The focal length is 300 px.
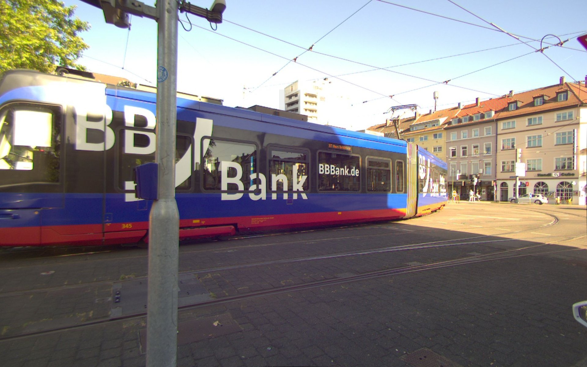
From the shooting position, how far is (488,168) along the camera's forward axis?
183 ft

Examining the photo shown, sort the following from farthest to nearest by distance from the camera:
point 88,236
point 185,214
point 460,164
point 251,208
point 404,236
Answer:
point 460,164 > point 404,236 > point 251,208 > point 185,214 > point 88,236

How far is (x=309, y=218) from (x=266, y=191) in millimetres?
1737

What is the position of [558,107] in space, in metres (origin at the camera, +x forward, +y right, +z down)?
(46.93, 40.89, -11.70)

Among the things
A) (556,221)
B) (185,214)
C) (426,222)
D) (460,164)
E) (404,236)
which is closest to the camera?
(185,214)

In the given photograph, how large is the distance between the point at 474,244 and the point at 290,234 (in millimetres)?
4677

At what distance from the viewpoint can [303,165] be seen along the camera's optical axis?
8.88 metres

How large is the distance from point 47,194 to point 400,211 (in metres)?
11.1

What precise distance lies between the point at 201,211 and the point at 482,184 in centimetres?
6221

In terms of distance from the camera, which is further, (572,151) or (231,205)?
(572,151)

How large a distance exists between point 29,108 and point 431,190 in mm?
16287

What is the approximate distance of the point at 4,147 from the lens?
507 cm

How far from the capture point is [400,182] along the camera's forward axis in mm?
12573

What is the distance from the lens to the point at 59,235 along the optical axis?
17.9 ft

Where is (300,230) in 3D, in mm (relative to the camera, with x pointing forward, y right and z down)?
(9189, 154, 1313)

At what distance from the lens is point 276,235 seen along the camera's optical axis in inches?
321

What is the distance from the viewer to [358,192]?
34.2ft

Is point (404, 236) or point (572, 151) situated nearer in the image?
point (404, 236)

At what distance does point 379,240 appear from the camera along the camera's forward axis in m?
7.80

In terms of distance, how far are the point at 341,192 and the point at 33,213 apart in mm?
7663

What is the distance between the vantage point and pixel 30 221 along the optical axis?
17.2ft

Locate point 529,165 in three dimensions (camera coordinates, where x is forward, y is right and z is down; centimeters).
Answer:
(5051, 3933, -331)

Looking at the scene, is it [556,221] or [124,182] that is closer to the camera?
[124,182]
